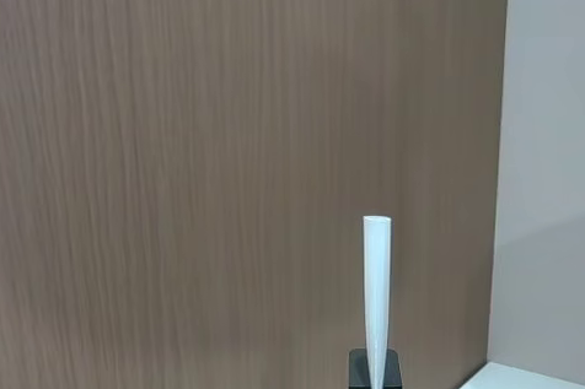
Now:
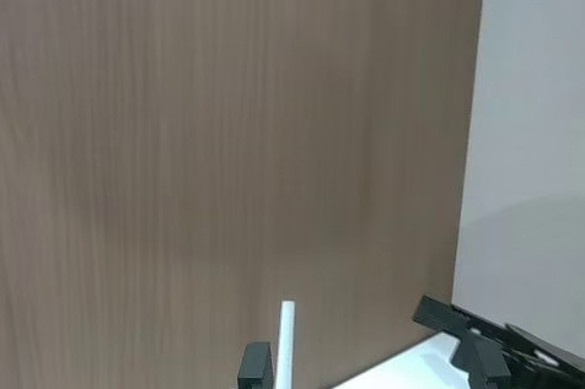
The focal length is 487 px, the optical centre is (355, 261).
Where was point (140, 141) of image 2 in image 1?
[135, 214]
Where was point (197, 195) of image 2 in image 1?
[212, 273]
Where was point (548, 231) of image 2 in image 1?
out of view
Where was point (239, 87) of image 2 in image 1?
[258, 128]
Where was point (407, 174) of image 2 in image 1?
[445, 207]
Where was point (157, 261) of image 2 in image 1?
[166, 368]
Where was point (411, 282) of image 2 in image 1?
[452, 328]
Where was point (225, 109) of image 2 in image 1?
[242, 158]
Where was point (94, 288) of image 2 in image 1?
out of view
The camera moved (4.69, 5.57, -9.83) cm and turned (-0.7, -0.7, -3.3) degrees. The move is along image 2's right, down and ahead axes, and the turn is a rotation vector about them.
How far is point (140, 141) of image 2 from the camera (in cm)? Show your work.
Same point in image 1: (135, 214)
Lens distortion: small
Without the rotation = (135, 214) rotated by (0.7, 0.7, 3.3) degrees = (145, 196)
Disparity in y = 196 - 141 = 55 px
Pixels from centre = 196 - 261 = -65 px
Depth = (focal length * move down - pixels from centre * move ahead) / disparity = (487 * 5.57 - (-65) * (-9.83)) / 55 = (2712.59 - 638.95) / 55 = 2073.64 / 55 = 37.7 cm
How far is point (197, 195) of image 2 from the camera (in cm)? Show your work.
Same point in image 1: (212, 273)
Lens distortion: small
Without the rotation = (212, 273) rotated by (0.7, 0.7, 3.3) degrees = (218, 259)
Disparity in y = 259 - 195 = 64 px
Pixels from centre = 259 - 261 = -2 px
Depth = (focal length * move down - pixels from centre * move ahead) / disparity = (487 * 5.57 - (-2) * (-9.83)) / 64 = (2712.59 - 19.66) / 64 = 2692.93 / 64 = 42.1 cm
